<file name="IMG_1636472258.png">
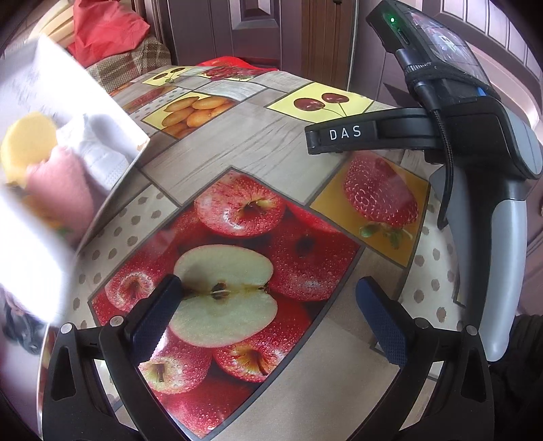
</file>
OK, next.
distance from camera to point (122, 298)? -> approximately 10.4 cm
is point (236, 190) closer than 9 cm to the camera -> no
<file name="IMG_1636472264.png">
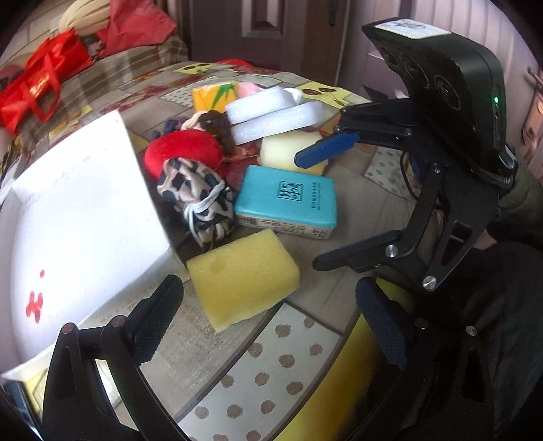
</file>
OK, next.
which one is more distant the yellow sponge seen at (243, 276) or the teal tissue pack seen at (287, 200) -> the teal tissue pack
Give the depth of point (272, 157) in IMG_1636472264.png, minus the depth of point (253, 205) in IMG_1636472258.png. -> 4.9 cm
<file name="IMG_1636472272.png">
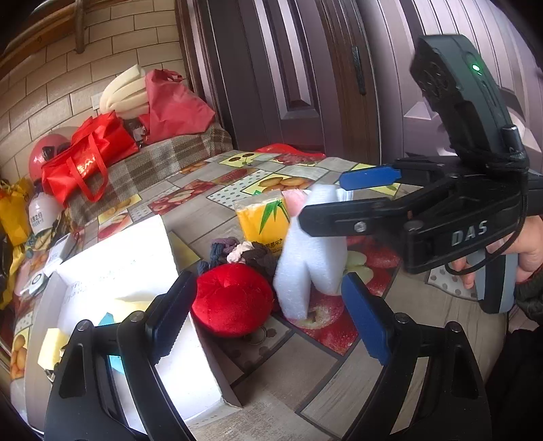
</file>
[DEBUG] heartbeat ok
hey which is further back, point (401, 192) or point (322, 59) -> point (322, 59)
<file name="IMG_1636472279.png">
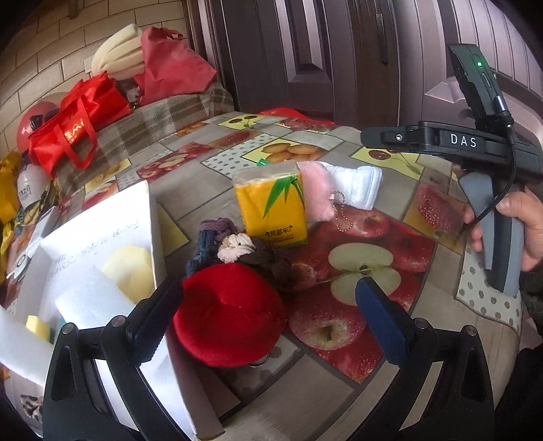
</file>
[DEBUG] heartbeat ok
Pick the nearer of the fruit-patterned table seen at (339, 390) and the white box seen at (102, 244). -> the fruit-patterned table
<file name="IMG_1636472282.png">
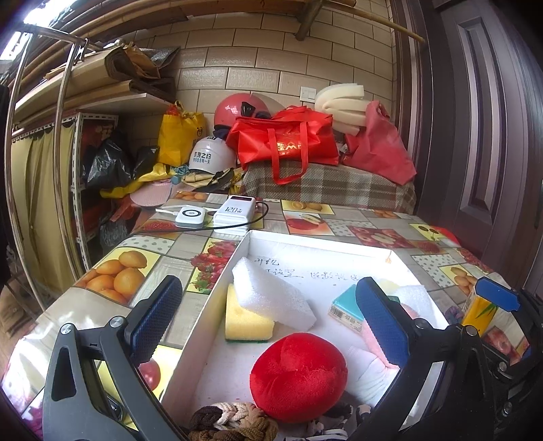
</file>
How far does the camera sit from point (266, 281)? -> approximately 17.9 cm
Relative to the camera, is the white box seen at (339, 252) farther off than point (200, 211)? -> no
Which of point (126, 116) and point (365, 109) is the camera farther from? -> point (126, 116)
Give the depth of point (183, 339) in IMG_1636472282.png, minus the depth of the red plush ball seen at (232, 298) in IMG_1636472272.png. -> 2.6 cm
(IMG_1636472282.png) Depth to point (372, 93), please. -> approximately 92.9 cm
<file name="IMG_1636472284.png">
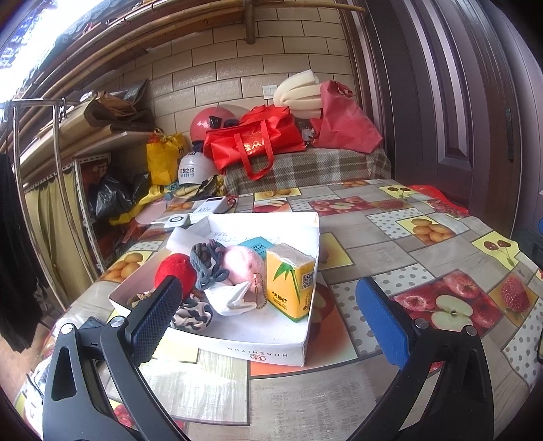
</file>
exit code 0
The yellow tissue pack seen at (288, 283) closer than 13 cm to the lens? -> no
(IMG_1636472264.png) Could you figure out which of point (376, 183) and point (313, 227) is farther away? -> point (376, 183)
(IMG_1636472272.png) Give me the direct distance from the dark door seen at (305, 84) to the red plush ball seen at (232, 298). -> approximately 82.3 cm
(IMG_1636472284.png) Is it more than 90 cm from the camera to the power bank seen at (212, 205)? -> no
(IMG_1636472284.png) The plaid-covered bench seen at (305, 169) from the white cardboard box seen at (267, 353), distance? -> approximately 77.8 cm
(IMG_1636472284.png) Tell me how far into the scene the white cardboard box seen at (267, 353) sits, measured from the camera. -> approximately 14.9 cm
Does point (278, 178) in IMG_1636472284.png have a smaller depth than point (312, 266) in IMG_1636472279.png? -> no
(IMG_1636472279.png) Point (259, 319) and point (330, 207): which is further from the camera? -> point (330, 207)
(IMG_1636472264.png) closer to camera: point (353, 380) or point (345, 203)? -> point (353, 380)
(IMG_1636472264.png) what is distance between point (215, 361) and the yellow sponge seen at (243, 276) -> approximately 6.5 cm
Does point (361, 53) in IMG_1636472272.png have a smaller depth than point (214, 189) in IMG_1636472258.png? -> no
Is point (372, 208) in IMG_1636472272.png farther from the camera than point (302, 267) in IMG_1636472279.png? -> no
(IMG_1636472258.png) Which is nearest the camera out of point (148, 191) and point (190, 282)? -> point (190, 282)
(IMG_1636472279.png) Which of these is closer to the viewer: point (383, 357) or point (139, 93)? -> point (383, 357)
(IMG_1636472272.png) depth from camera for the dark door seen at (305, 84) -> approximately 68.4 cm
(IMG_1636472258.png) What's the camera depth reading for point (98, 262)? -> approximately 11.6 cm
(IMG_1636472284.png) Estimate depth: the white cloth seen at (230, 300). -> approximately 19.8 cm
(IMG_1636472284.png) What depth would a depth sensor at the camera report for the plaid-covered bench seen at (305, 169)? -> approximately 83.8 cm
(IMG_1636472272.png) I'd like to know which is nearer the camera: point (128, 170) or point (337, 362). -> point (337, 362)
